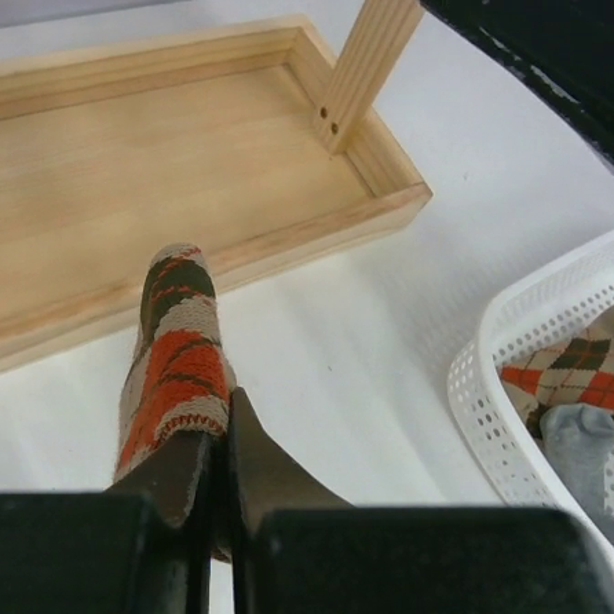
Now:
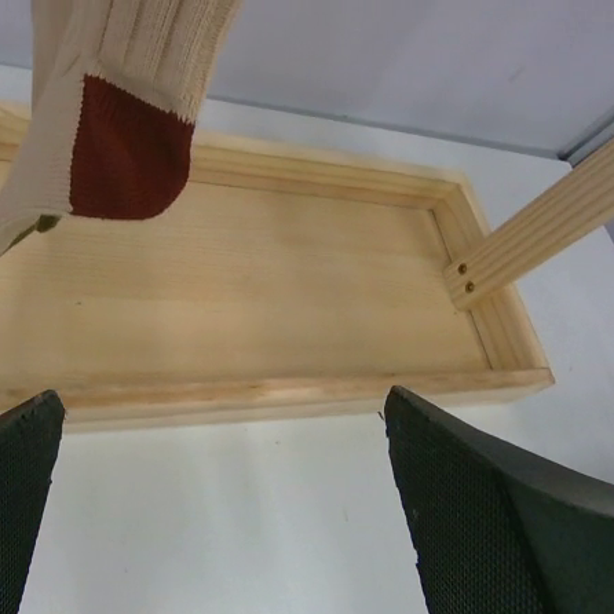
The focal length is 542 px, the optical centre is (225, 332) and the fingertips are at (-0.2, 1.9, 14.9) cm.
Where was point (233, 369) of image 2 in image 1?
[113, 278]
